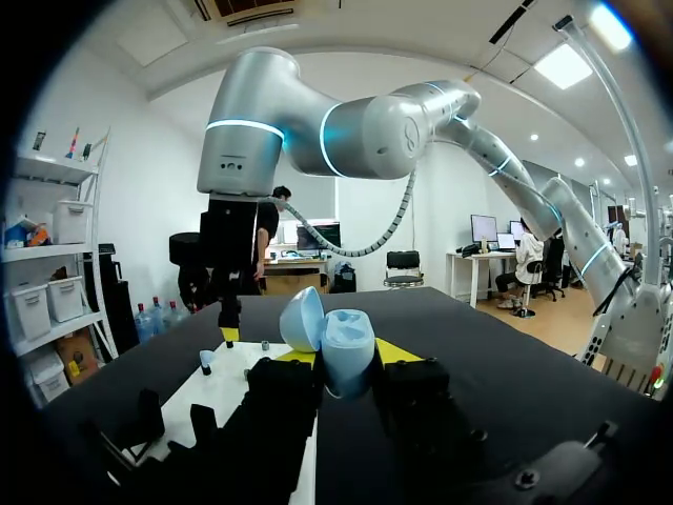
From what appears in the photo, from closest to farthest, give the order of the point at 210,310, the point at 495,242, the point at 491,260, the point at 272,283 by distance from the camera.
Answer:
the point at 210,310 < the point at 272,283 < the point at 495,242 < the point at 491,260

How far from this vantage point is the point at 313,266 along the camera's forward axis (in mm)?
2245

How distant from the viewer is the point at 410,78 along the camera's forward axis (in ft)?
5.15

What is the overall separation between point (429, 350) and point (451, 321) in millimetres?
131

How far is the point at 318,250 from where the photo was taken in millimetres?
2654

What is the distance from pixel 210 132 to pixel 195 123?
283.8 cm

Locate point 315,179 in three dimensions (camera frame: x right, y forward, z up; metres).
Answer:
(-0.413, 2.799, 1.028)

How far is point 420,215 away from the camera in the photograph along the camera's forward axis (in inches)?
108.74

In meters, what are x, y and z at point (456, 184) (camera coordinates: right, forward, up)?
(1.522, 2.692, 1.002)

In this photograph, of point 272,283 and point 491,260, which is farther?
point 491,260

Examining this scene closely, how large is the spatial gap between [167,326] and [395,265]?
2.16m

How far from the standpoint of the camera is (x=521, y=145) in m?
2.40

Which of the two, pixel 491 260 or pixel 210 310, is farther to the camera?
pixel 491 260

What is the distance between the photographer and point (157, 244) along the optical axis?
168.4 cm

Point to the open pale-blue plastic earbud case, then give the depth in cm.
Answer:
(344, 343), 9.2 cm

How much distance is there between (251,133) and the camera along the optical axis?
0.18 m

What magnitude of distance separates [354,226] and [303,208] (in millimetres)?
715

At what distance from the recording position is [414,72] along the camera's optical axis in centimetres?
146.1
